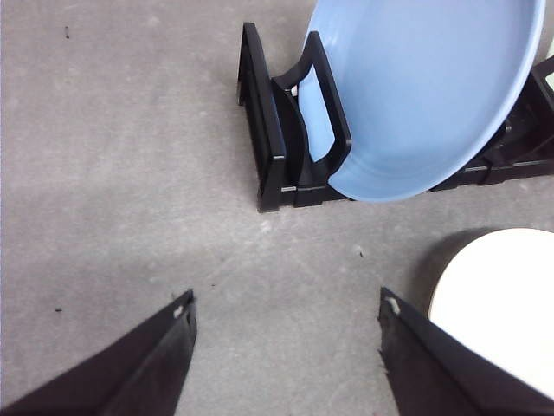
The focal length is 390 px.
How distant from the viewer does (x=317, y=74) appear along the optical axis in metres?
0.307

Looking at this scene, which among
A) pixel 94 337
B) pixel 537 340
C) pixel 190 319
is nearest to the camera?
pixel 190 319

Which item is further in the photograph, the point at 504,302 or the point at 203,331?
the point at 504,302

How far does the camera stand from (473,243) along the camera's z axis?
30.7cm

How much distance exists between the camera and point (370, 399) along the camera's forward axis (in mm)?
273

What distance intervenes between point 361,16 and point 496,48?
0.461ft

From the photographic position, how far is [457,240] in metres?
0.342

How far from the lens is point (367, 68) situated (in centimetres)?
32.4

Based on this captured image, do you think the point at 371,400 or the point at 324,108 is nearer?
the point at 371,400

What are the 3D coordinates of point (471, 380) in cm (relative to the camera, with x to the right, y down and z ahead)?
(3.6, 3.4, 7.7)

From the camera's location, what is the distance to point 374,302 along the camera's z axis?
0.305 meters

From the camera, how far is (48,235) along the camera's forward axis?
283 millimetres

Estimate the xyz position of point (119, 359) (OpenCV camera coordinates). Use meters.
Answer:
(-0.036, 0.032, 0.083)

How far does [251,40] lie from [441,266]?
0.774 ft

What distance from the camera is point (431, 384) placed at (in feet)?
0.281

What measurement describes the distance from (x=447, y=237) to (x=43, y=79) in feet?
1.223

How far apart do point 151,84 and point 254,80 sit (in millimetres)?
125

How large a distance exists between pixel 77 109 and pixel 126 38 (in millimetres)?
92

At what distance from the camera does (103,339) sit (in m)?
0.260

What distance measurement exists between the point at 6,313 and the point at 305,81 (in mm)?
280

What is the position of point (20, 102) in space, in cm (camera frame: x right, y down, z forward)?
(-22.1, -8.6, 32.5)

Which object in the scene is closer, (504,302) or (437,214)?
(504,302)

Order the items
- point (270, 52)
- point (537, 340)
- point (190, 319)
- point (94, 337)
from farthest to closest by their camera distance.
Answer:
point (270, 52) > point (537, 340) > point (94, 337) > point (190, 319)
